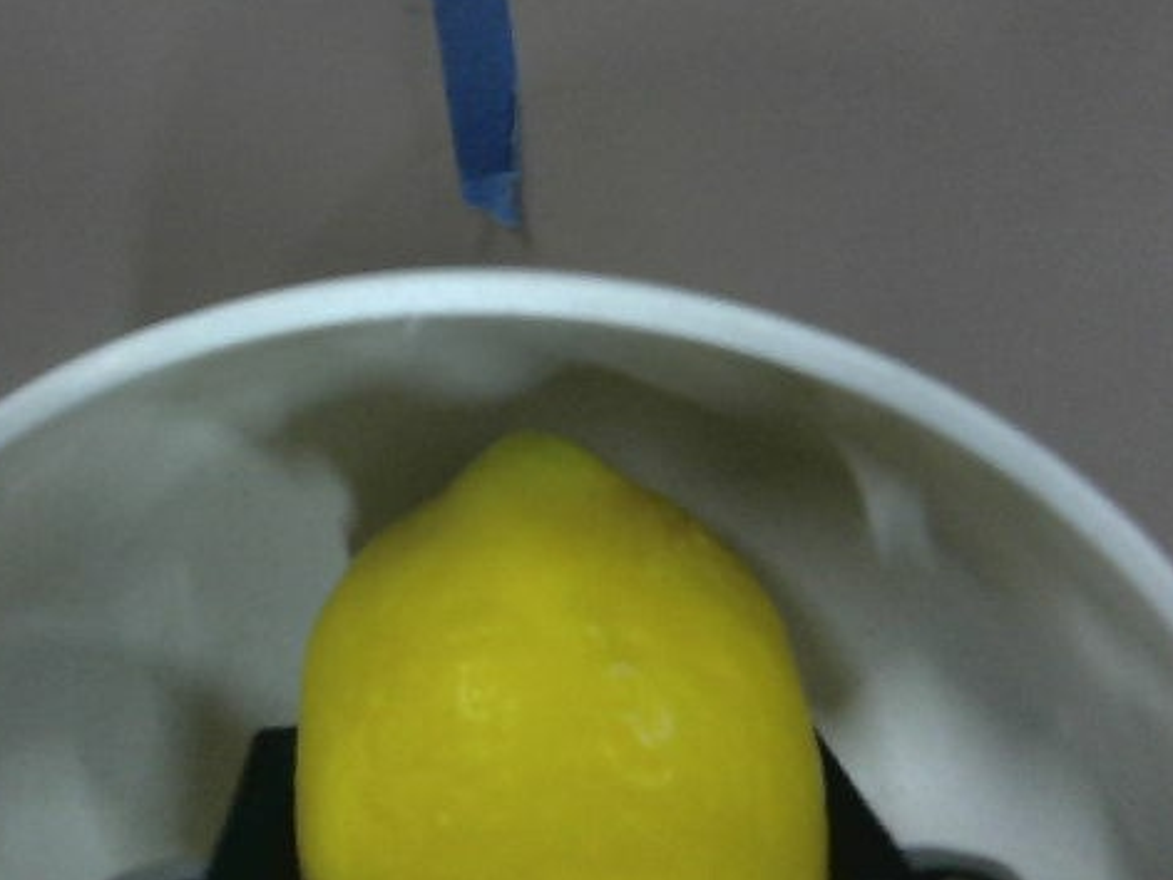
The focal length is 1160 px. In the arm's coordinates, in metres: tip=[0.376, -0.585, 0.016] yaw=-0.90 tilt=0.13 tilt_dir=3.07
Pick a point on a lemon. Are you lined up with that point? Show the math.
Lemon: at (560, 766)
Spot straight below the gripper: (534, 710)
Error right in the picture ≈ 0.003 m
Error up in the picture ≈ 0.028 m (measured parallel to the ground, though from here the point appears below the landing spot)
Picture right, in the arm's axes = (cos(yaw), sin(yaw)) = (cos(-0.90), sin(-0.90)) = (0.622, -0.783)
Picture up, in the arm's axes = (-sin(yaw), cos(yaw)) = (0.783, 0.622)
Move = error right × picture right + error up × picture up = 0.003 × (0.622, -0.783) + 0.028 × (0.783, 0.622) = (0.024, 0.015) m
Target = tip + move = (0.376, -0.585) + (0.024, 0.015) = (0.400, -0.570) m
Distance to move = √(0.024² + 0.015²) = 0.028 m
Lined up (within 0.02 m)? 0.028 ≥ 0.02, so no
